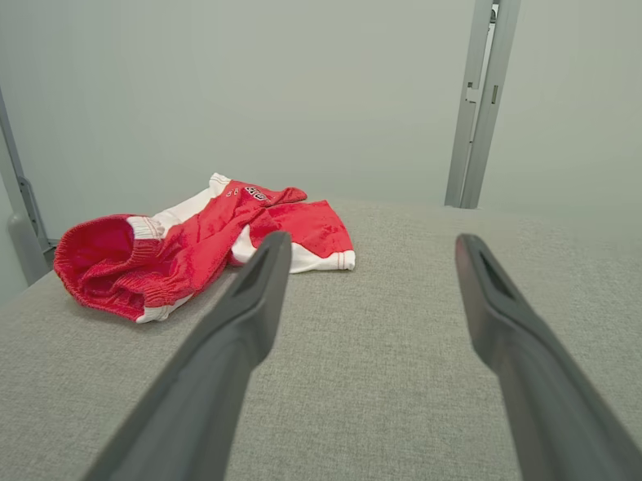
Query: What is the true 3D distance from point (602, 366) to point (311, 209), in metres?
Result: Around 0.330 meters, point to point.
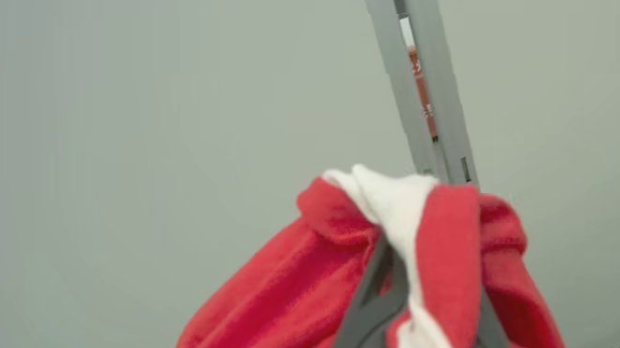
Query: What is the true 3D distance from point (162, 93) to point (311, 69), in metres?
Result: Around 0.164 meters, point to point.
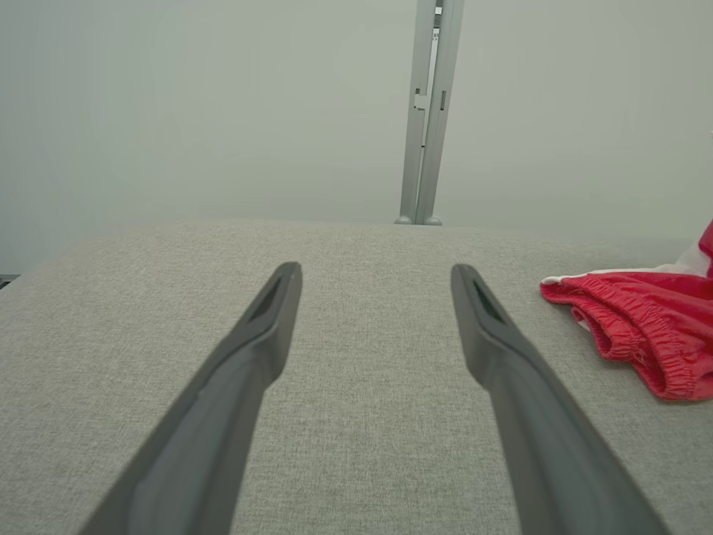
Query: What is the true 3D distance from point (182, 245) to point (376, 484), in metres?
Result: Around 0.330 meters, point to point.
